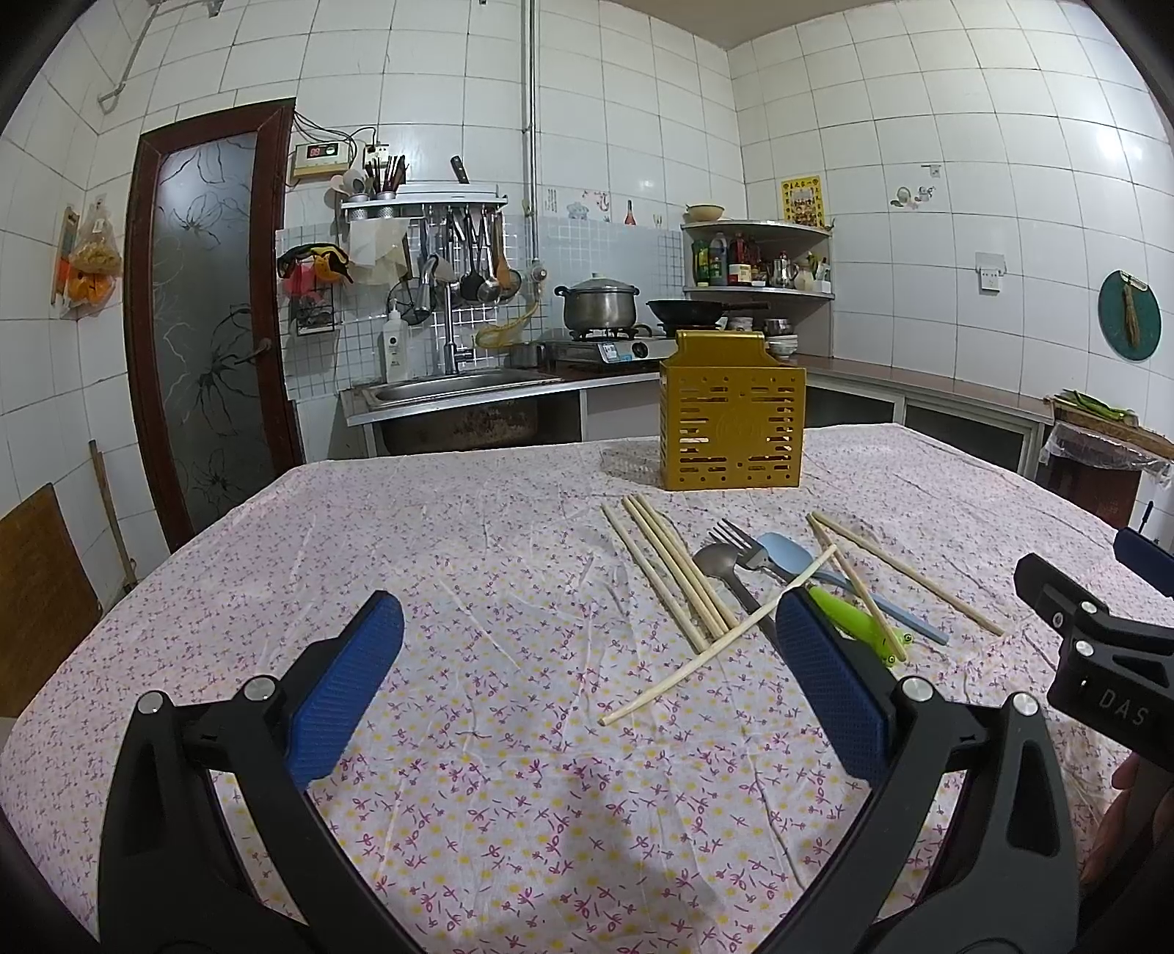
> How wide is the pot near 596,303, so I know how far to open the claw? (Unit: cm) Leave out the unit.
23.5
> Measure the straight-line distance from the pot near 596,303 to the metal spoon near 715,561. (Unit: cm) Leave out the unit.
123.3
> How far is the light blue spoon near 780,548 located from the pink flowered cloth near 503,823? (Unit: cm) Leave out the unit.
27.7
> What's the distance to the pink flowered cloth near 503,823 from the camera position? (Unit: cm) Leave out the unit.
13.9
